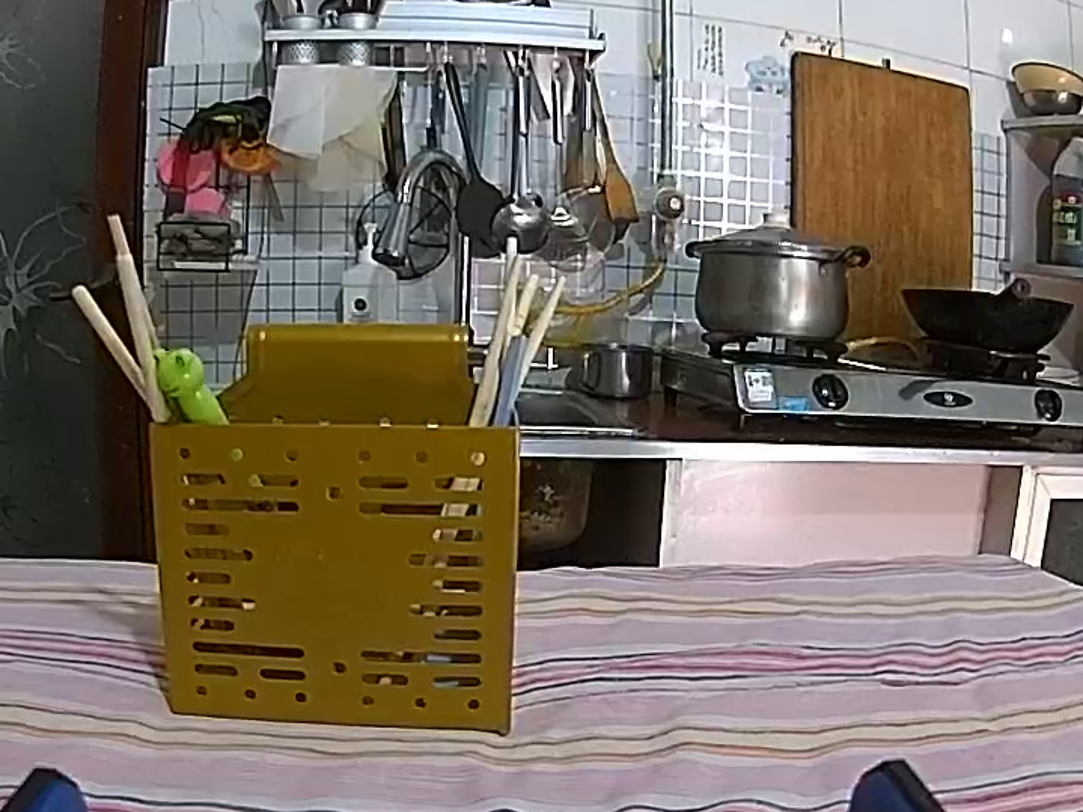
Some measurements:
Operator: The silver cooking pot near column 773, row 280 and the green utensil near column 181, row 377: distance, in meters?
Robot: 1.136
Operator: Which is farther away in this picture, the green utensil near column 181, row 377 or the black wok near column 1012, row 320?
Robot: black wok
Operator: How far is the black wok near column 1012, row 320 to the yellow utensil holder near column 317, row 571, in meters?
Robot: 1.384
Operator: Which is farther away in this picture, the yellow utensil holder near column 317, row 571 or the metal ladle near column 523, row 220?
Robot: metal ladle
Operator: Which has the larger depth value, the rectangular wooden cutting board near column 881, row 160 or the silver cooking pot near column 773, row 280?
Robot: rectangular wooden cutting board
